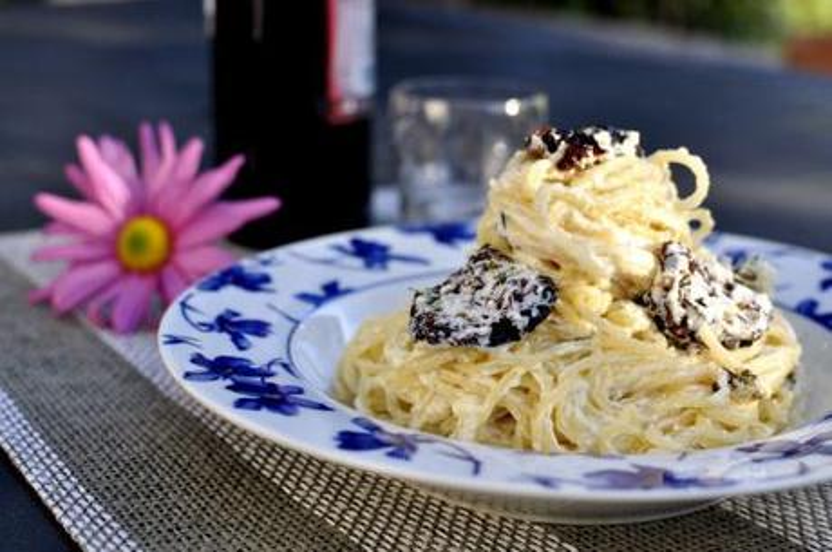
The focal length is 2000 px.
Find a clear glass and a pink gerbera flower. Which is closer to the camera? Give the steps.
Clear glass: at (456, 142), depth: about 91.2 cm
Pink gerbera flower: at (140, 225), depth: about 79.2 cm
Comparison: 79.2 < 91.2
Closer: pink gerbera flower
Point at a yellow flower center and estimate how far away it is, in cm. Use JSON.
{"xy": [143, 245], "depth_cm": 78.8}
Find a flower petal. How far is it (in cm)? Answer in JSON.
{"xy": [223, 219], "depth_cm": 78.9}
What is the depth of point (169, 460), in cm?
64.6
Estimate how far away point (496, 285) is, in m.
0.64
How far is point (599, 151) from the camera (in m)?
0.68
